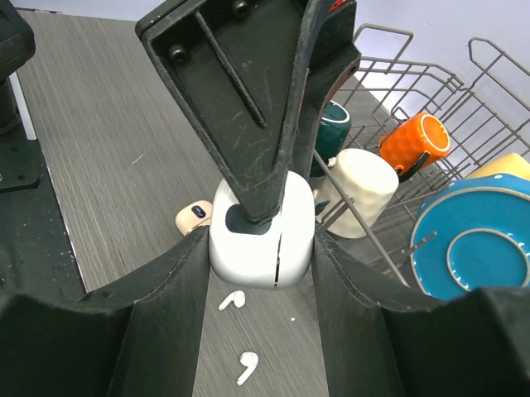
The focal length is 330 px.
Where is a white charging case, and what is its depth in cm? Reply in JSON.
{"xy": [262, 240], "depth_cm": 12.8}
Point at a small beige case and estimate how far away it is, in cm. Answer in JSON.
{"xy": [195, 217], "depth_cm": 37.6}
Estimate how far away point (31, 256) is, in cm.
30.6
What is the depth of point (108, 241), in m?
0.344
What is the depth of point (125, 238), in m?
0.353
